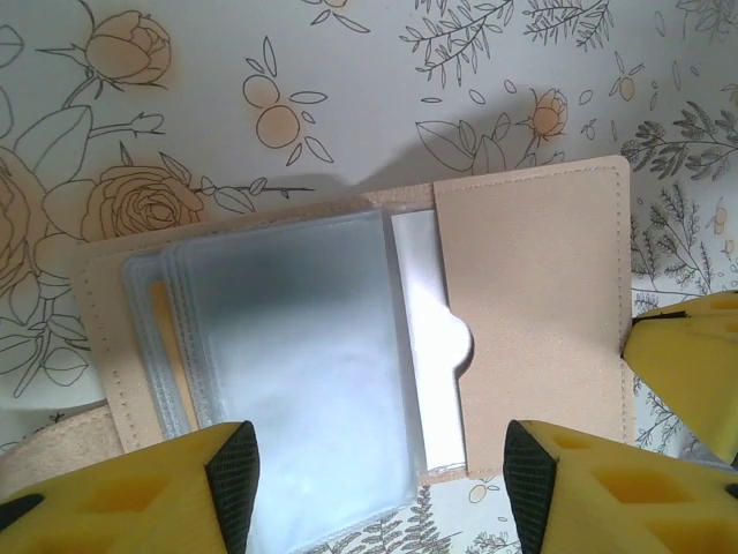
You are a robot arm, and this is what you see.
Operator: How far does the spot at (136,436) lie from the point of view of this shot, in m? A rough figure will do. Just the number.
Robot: 0.12
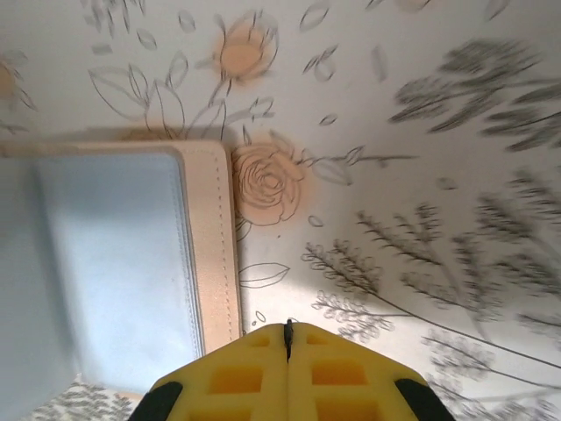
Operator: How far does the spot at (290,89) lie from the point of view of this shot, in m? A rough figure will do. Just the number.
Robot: 0.10
